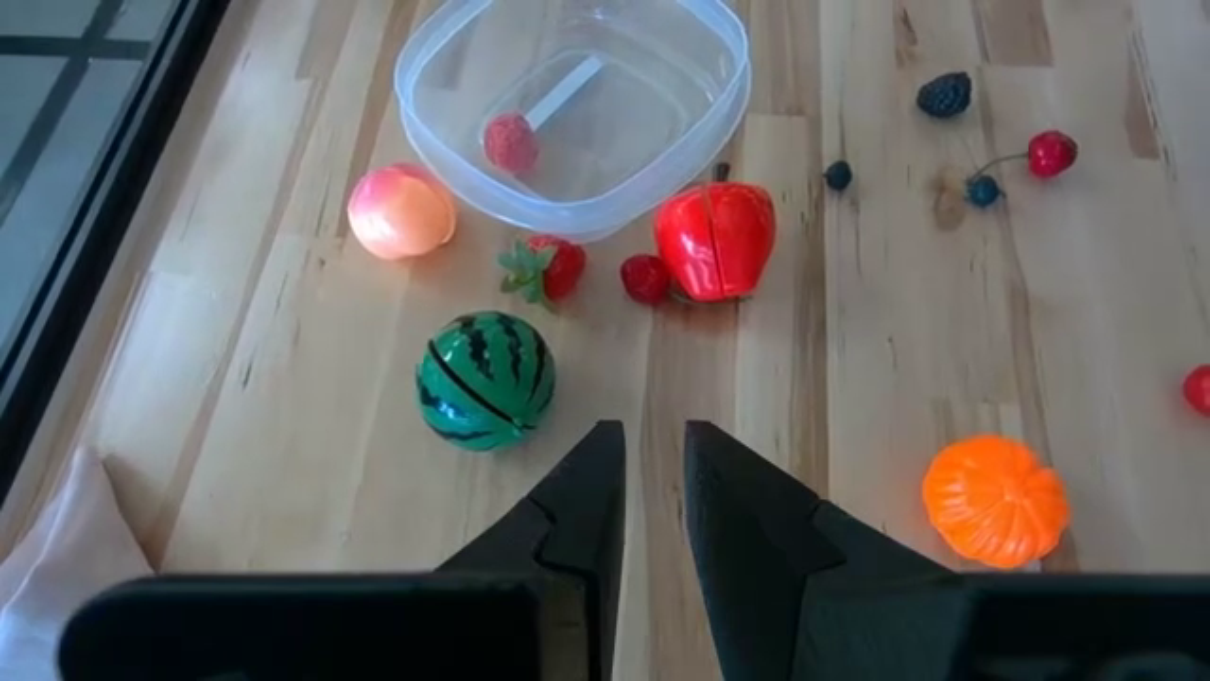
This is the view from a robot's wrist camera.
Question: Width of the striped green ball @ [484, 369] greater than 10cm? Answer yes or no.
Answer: No

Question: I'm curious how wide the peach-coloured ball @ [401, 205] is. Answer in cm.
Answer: 5.2cm, roughly.

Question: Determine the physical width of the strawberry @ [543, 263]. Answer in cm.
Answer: That'd be about 3.7cm.

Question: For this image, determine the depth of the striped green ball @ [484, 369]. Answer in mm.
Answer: Somewhere near 250mm.

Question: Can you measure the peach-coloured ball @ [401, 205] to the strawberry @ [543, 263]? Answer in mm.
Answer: 78mm or so.

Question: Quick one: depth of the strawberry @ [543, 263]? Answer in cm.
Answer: Estimated at 30.2cm.

